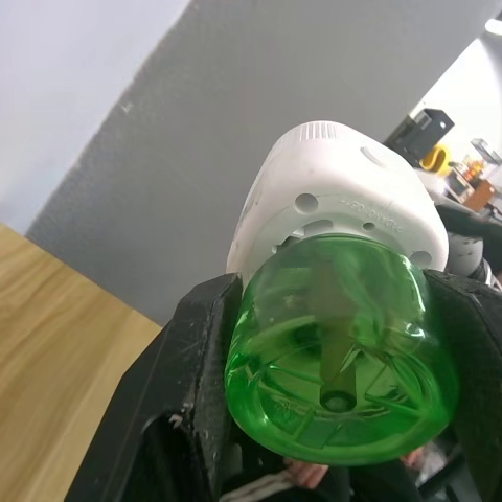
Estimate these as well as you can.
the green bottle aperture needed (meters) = 0.04
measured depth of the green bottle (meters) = 0.08
